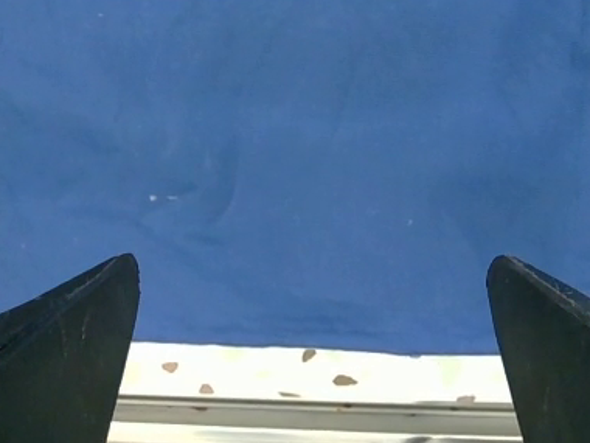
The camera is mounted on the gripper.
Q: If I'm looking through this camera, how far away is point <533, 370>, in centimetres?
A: 11.9 cm
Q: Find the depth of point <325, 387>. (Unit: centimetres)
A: 34.4 cm
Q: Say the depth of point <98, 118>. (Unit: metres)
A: 0.291 m
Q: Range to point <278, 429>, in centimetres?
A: 35.7 cm
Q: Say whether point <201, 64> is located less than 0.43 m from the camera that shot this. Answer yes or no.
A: yes
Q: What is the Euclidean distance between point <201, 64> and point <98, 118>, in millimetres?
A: 58 mm
